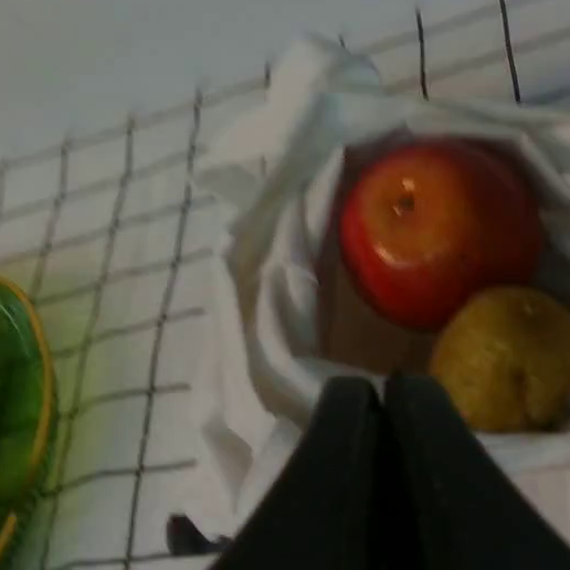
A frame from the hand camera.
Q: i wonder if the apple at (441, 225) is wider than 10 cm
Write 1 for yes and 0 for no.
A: 0
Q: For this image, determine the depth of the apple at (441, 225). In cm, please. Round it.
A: 39
